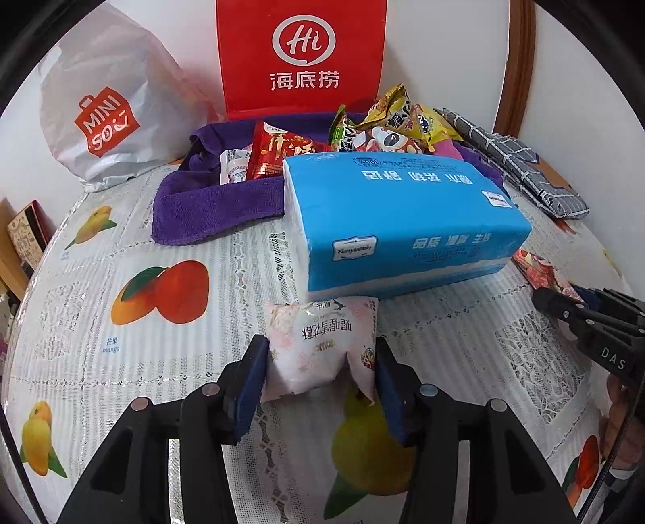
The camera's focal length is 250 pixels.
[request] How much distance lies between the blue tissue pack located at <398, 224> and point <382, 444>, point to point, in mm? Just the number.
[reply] 100
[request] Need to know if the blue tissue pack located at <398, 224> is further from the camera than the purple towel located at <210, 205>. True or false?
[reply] false
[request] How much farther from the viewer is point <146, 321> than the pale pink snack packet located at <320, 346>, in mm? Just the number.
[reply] 29
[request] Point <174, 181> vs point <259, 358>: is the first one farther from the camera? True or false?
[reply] true
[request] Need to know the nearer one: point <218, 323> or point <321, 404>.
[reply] point <321, 404>
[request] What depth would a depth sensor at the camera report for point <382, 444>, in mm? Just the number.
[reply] 93
